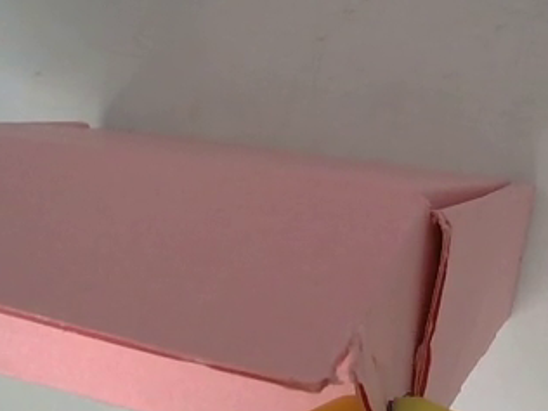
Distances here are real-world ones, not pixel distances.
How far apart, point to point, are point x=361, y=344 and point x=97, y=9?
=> About 21.3 centimeters
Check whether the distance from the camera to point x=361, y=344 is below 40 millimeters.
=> No
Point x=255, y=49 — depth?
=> About 22.8 centimeters
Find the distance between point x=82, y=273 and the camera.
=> About 9.7 centimeters
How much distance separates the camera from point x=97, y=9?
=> About 25.8 centimeters
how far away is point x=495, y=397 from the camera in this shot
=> About 19.1 centimeters
